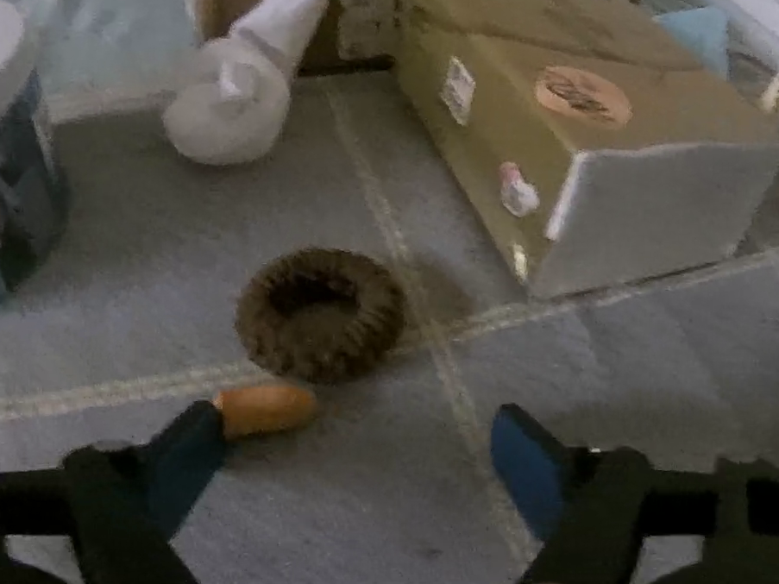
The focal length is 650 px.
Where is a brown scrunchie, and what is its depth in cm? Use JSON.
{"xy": [321, 316], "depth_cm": 18.8}
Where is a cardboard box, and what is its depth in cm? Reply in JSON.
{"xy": [604, 160], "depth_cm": 16.0}
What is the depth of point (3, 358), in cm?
17.2
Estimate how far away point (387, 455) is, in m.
0.16
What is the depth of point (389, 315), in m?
0.18
